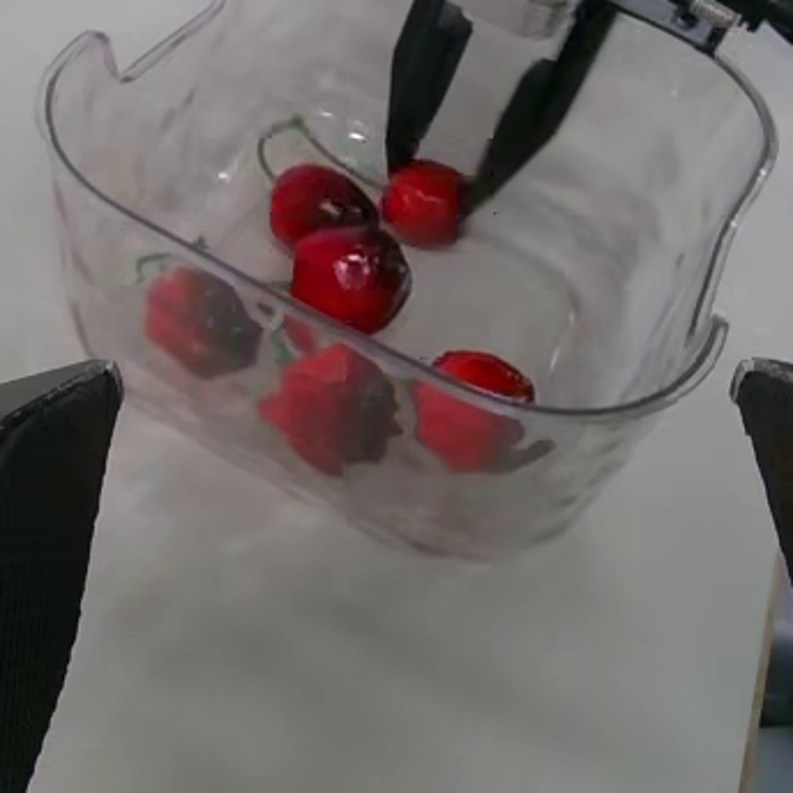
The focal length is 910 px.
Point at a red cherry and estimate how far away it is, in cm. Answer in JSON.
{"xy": [353, 275], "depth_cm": 23.5}
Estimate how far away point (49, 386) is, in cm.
8.6
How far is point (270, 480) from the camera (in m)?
0.220
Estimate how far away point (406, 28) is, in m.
0.245
